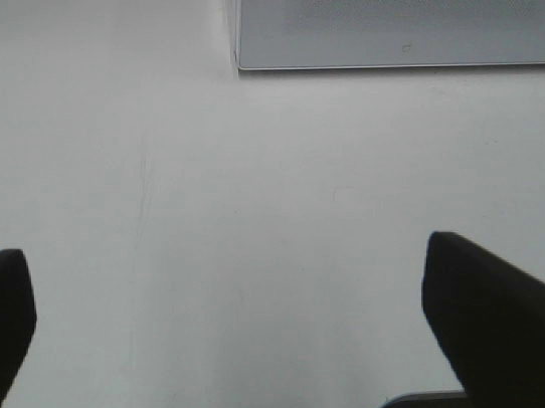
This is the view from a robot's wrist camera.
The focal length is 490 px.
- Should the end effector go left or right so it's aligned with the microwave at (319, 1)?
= right
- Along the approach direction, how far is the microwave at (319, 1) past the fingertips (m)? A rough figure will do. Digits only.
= 0.38
